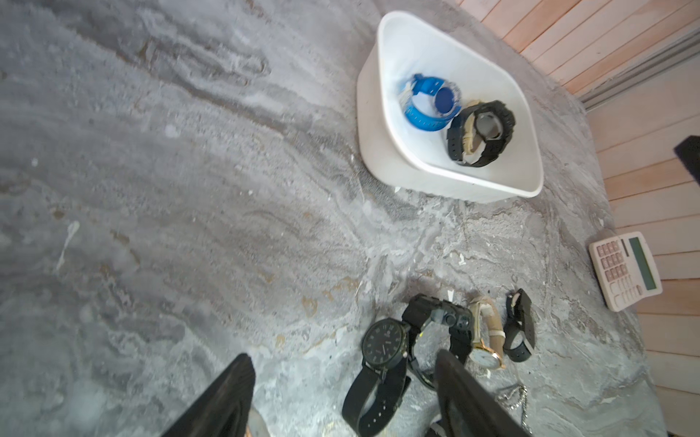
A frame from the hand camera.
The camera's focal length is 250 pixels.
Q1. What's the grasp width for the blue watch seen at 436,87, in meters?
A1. Around 0.072 m across.

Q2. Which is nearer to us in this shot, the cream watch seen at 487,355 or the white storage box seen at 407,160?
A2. Pretty sure it's the white storage box.

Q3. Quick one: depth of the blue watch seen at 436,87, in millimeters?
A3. About 307 mm.

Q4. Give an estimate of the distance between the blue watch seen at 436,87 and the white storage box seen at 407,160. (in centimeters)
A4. Around 16.3 cm, point to point.

